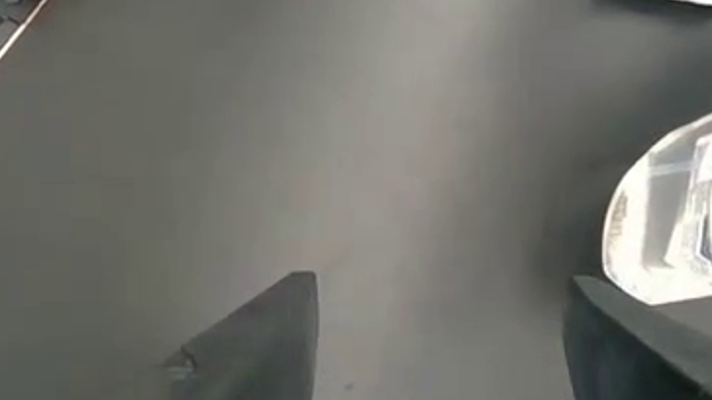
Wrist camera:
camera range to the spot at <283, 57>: 13 in
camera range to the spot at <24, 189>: 11 in
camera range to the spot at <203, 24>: 13 in
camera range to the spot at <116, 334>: 11 in
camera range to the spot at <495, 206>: 14 in
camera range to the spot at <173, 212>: 12 in
